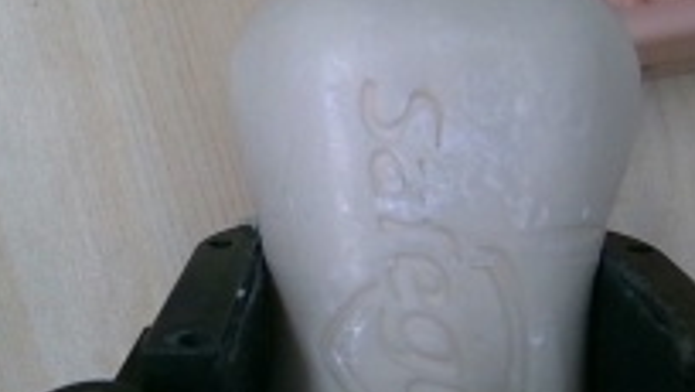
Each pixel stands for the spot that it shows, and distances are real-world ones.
Operator: So how far is the point at column 557, row 281 from the point at column 97, row 226?
Robot: 0.127 metres
Operator: Identify whichever of the point at column 66, row 291 and the white soap bar at column 427, row 277 lies farther from the camera.
Robot: The point at column 66, row 291
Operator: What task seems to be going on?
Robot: The gripper seems to be grasping a bar of soap.
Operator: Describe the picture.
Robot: A pale, embossed bar of soap sits between two black gripper jaws above a light wood-grain surface, with part of a pinkish object at the top right.
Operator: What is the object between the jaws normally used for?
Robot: Washing hands or body
